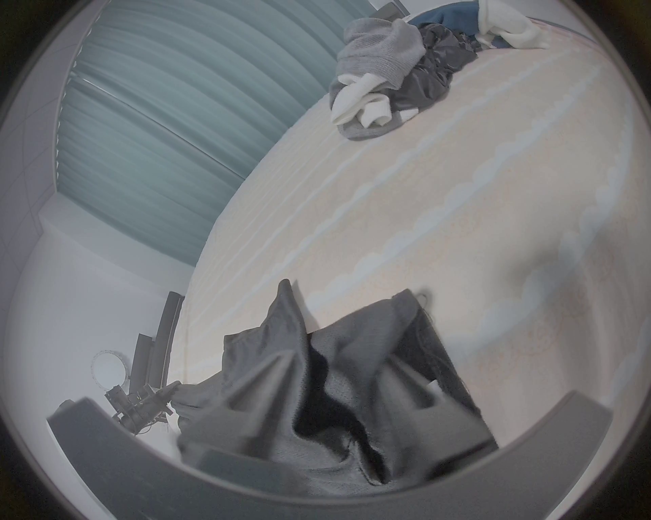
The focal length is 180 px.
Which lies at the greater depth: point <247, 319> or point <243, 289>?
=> point <243, 289>
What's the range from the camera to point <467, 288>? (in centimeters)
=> ~8.0 cm
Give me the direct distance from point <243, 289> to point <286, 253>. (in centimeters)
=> ~11.8 cm
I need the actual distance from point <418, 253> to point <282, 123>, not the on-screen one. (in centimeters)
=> ~146.7 cm
